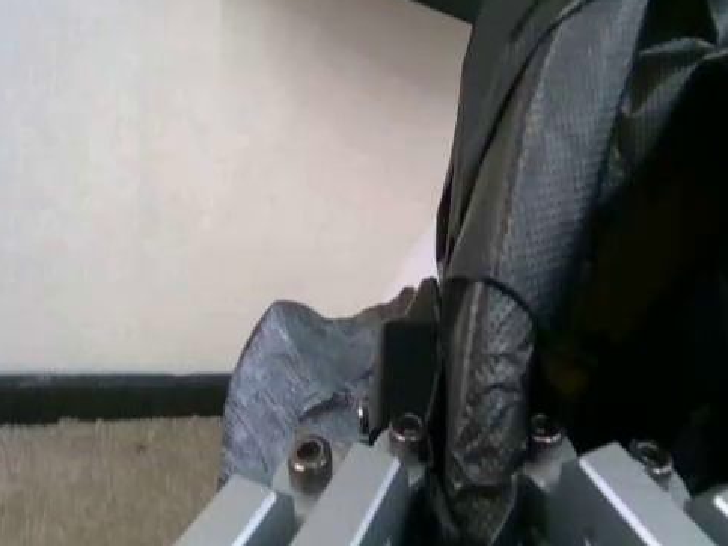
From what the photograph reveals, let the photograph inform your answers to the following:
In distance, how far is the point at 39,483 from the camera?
0.50 m

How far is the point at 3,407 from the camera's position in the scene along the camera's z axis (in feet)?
1.69

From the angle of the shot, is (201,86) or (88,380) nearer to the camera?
(201,86)

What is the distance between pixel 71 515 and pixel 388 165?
15.95 inches

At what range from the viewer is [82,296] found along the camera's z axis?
485 mm

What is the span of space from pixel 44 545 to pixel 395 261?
0.40 meters

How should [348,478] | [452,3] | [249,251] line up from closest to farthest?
[348,478], [452,3], [249,251]

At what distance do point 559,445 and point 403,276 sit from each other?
477mm

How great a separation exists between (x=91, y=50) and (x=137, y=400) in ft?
0.96

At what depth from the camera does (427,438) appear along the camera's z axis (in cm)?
9.6

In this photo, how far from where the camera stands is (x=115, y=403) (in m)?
0.55

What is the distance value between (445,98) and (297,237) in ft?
0.59

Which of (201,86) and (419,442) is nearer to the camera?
(419,442)

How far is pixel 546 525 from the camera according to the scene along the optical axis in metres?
0.09

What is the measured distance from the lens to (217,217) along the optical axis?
479mm

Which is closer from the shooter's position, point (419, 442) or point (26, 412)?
point (419, 442)

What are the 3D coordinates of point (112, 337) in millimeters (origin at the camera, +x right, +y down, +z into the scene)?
(-256, 50, 517)

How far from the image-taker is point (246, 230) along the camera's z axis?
49.3cm

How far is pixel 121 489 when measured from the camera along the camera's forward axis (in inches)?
20.39

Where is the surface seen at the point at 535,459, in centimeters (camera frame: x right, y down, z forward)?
(3.4, 2.7, 9.2)

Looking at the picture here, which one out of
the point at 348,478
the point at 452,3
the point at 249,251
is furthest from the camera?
the point at 249,251

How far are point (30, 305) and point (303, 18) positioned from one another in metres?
0.32

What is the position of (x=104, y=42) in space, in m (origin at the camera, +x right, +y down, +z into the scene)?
(-0.192, -0.128, 0.385)
